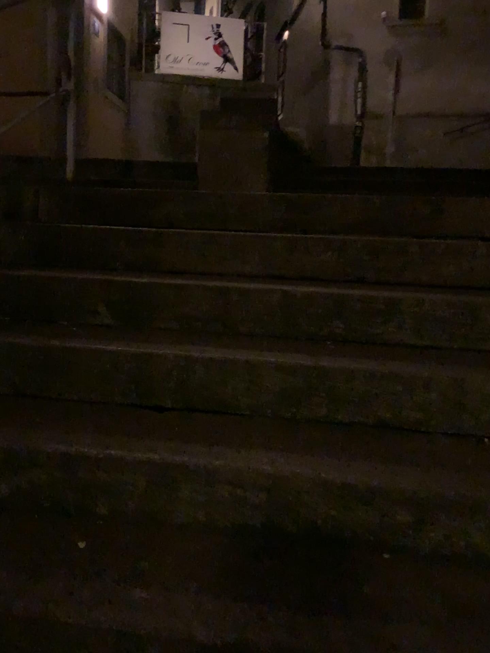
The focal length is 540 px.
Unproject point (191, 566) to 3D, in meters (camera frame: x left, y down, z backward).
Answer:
(0.11, 0.50, -1.09)

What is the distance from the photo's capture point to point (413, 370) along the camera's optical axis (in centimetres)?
147

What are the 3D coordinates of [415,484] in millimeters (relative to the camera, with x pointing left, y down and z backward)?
(-371, 357, -1168)

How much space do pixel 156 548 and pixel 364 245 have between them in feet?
4.53

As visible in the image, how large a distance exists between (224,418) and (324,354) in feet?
1.09

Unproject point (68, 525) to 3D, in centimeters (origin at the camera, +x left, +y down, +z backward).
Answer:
(39, 46, -121)

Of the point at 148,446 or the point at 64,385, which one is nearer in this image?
the point at 148,446

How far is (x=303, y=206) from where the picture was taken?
92.4 inches

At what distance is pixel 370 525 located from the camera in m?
1.15

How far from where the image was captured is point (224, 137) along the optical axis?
3811mm

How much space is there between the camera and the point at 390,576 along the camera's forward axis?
109 centimetres

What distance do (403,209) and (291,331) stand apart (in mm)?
897

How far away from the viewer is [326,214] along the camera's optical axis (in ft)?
7.52

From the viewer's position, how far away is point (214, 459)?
1223 mm

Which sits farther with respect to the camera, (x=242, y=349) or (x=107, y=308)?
(x=107, y=308)

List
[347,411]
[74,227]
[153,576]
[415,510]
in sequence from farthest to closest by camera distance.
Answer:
[74,227]
[347,411]
[415,510]
[153,576]

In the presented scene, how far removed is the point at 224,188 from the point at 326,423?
8.80 feet

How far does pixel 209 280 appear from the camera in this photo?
1926 millimetres

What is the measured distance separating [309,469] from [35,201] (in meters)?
1.96

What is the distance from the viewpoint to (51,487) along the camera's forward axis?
1.27 m

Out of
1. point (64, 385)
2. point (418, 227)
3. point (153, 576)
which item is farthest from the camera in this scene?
point (418, 227)

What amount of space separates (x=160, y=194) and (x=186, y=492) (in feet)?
5.45

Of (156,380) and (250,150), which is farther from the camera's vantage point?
(250,150)
